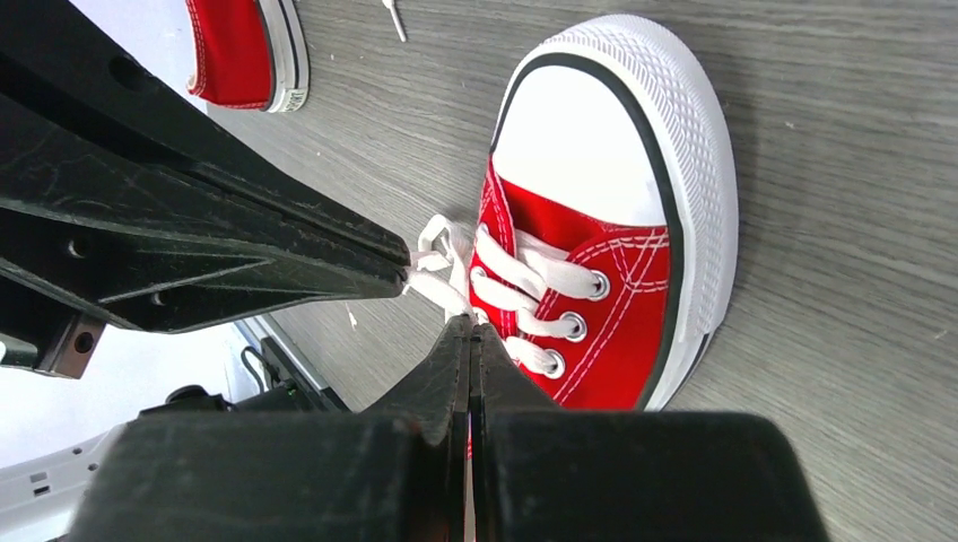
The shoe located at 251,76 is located 26 cm from the end effector's fingertips.
